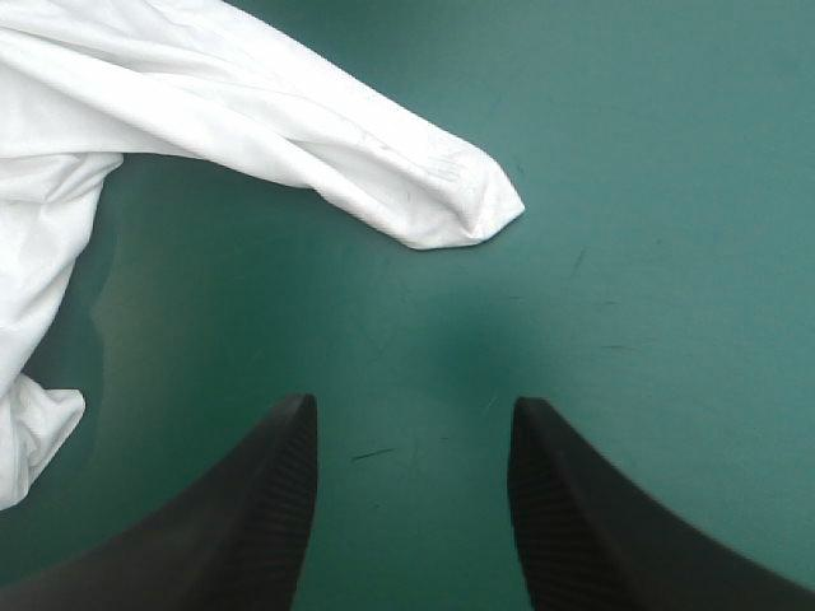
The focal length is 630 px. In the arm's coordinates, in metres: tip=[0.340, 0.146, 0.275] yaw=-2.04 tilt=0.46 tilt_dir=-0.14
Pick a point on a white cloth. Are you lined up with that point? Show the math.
White cloth: pixel (106, 79)
Spot straight below the gripper: (466, 369)
Gap right in the image ≈ -0.193 m
Gap up in the image ≈ 0.149 m
Image right, in the arm's axes = (cos(yaw), sin(yaw)) = (cos(-2.04), sin(-2.04)) = (-0.452, -0.892)
Image up, in the arm's axes = (-sin(yaw), cos(yaw)) = (0.892, -0.452)
Move = gap right × image right + gap up × image up = -0.193 × (-0.452, -0.892) + 0.149 × (0.892, -0.452) = (0.220, 0.105) m
Goal = tip + move = (0.340, 0.146) + (0.220, 0.105) = (0.560, 0.251) m
Length of the move = √(0.220² + 0.105²) = 0.244 m
Lined up (within 0.02 m)? 0.244 ≥ 0.02, so no
